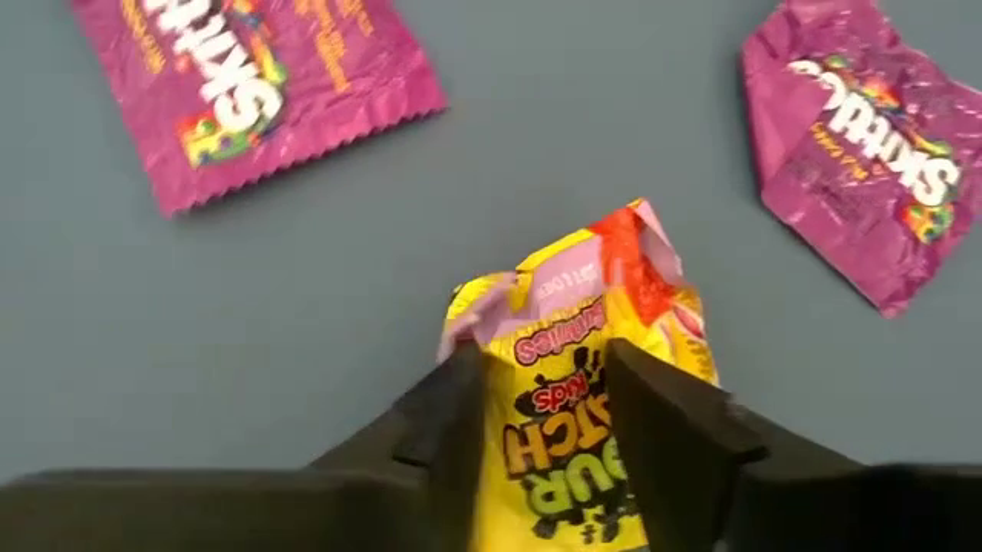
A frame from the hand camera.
> To spot the magenta packet located at (253, 82) near the end of an edge-to-edge sweep of the photo, should the sweep begin at the right or left edge?
Right
> When a scanner sweeps this picture from top to bottom, does it reach the yellow packet located at (594, 290) later than the magenta packet located at (253, 82)?
Yes
> Pushing the magenta packet located at (253, 82) over toward the yellow packet located at (594, 290): right or left, camera view?
Right
> With scissors working down from the picture's top, which of the yellow packet located at (594, 290) or the magenta packet located at (253, 82) do they reach first?
The magenta packet
